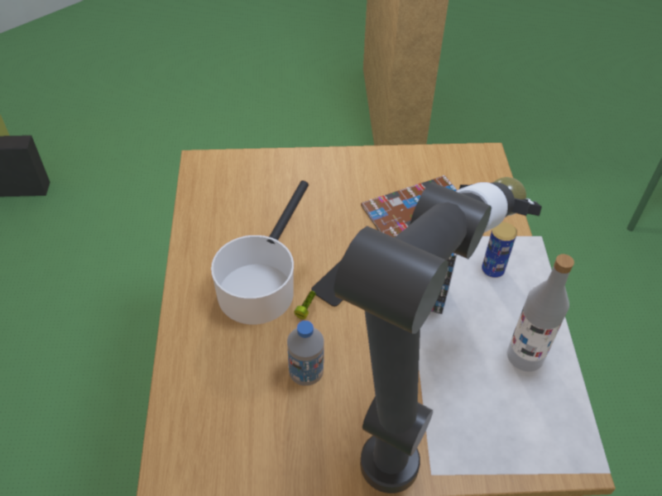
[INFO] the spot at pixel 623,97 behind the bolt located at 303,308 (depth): 1.9 m.
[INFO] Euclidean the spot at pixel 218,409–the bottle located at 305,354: 0.2 m.
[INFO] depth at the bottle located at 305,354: 1.3 m.
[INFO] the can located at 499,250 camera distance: 1.5 m.
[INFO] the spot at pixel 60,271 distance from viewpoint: 2.6 m.
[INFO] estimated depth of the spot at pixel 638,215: 2.7 m.
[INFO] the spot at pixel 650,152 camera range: 3.1 m.
